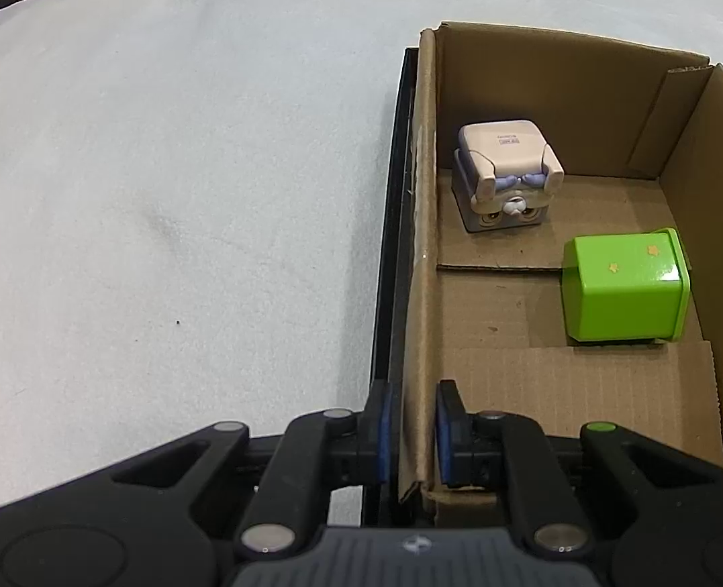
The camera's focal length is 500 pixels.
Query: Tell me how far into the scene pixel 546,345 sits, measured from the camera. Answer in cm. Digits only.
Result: 22.4
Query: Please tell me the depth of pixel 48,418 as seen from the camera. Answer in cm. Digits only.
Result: 23.2
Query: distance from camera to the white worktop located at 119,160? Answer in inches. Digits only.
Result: 13.1
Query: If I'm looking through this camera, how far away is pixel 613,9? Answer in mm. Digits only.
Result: 400
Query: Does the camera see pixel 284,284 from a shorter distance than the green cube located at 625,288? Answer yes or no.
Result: no
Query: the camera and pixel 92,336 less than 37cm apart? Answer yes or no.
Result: yes
